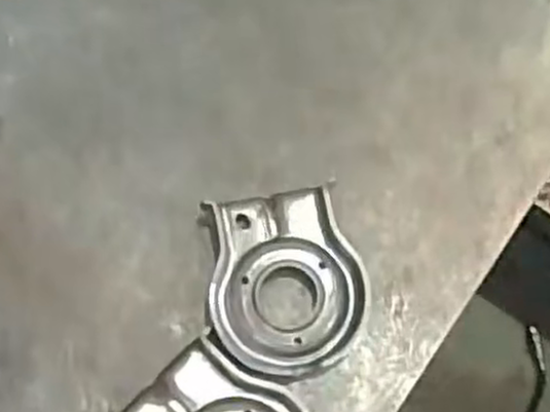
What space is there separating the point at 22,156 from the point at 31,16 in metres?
0.117

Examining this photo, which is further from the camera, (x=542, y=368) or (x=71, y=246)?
(x=542, y=368)

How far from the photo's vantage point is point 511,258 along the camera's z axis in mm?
1229

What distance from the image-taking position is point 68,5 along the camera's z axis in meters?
0.600

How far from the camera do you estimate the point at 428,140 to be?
1.851ft

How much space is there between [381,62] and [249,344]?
9.57 inches

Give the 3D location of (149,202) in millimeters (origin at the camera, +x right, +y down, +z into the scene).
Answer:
(-89, -3, 551)

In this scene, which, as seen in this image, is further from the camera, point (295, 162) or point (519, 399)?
point (519, 399)

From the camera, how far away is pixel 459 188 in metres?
0.553

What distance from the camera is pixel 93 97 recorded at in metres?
0.575

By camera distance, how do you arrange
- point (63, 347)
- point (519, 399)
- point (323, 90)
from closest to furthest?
point (63, 347)
point (323, 90)
point (519, 399)

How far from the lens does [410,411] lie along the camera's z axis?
119.2cm

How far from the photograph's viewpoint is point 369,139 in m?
0.565

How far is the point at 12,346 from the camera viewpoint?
1.686ft

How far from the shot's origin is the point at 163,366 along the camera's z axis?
1.659 ft

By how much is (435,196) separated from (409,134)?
0.052 meters

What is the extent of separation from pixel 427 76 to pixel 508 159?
89 mm

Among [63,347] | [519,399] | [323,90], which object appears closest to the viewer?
[63,347]

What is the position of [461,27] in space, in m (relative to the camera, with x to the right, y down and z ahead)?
(0.148, -0.142, 0.599)

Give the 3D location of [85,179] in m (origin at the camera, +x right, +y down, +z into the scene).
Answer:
(-0.135, -0.020, 0.556)

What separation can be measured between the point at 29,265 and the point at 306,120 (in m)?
0.220

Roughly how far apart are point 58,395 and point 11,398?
2.9 cm
